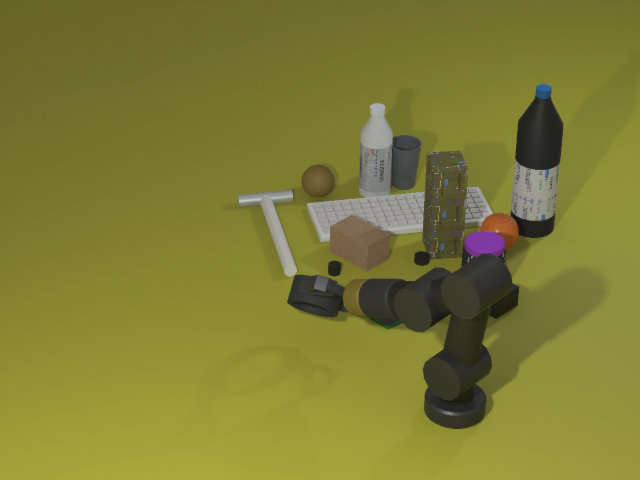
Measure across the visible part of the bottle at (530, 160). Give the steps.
True span ≈ 8.5 cm
Endpoints: (515, 159), (559, 163)
Span in the image = √((559 - 515)² + (163 - 159)²) = 44 px
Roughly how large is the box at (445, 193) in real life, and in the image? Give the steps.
True span ≈ 21.1 cm
Endpoints: (442, 258), (448, 151)
Span in the image = √((448 - 442)² + (258 - 151)²) = 107 px
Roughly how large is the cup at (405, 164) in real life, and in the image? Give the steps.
True span ≈ 11.0 cm
Endpoints: (405, 189), (407, 135)
Span in the image = √((407 - 405)² + (189 - 135)²) = 54 px
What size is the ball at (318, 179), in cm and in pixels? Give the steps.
True span ≈ 6.4 cm
Endpoints: (318, 165), (318, 197)
Span in the image = 197 - 165 = 32 px
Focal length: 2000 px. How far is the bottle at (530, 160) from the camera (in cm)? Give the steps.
Depth = focal length · true span / span in the image = 2000 · 8.5 / 44 = 386.4 cm
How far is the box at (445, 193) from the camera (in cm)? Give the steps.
Depth = focal length · true span / span in the image = 2000 · 21.1 / 107 = 394.4 cm
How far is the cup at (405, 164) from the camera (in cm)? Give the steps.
Depth = focal length · true span / span in the image = 2000 · 11.0 / 54 = 407.4 cm
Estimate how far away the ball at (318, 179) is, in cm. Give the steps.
Depth = focal length · true span / span in the image = 2000 · 6.4 / 32 = 400.0 cm
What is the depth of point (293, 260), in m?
3.81
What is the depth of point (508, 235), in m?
3.85
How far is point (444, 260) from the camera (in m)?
3.86
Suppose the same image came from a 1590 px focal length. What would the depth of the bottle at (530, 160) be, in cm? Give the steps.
Depth = focal length · true span / span in the image = 1590 · 8.5 / 44 = 307.2 cm
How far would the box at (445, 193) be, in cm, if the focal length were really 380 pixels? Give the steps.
Depth = focal length · true span / span in the image = 380 · 21.1 / 107 = 74.9 cm
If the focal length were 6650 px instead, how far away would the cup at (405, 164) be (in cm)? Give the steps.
Depth = focal length · true span / span in the image = 6650 · 11.0 / 54 = 1354.6 cm
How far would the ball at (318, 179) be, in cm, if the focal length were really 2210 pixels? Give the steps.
Depth = focal length · true span / span in the image = 2210 · 6.4 / 32 = 442.0 cm
